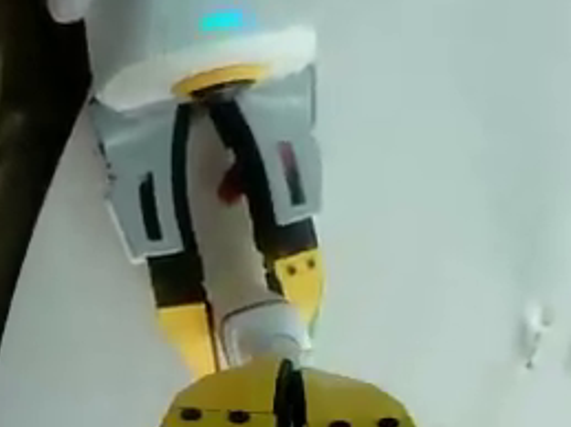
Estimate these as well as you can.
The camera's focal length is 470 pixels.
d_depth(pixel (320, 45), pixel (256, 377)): 15.3cm
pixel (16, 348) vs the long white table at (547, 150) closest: pixel (16, 348)
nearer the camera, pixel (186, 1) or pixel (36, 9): pixel (186, 1)
